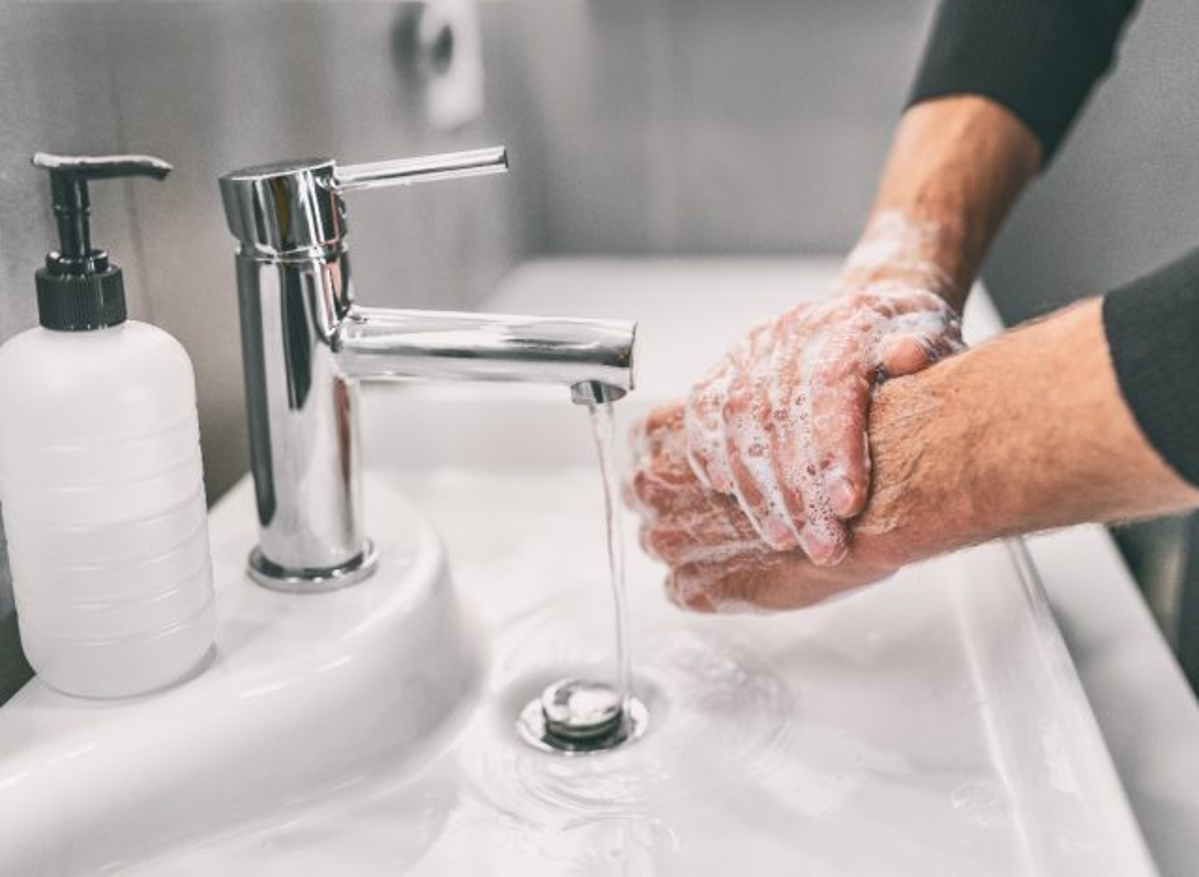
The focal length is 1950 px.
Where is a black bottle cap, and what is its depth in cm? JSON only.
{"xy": [75, 257], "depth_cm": 64.8}
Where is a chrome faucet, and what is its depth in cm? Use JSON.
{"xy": [360, 347], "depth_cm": 73.1}
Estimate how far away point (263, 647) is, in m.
0.722
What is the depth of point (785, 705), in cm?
78.5
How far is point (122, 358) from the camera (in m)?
0.650
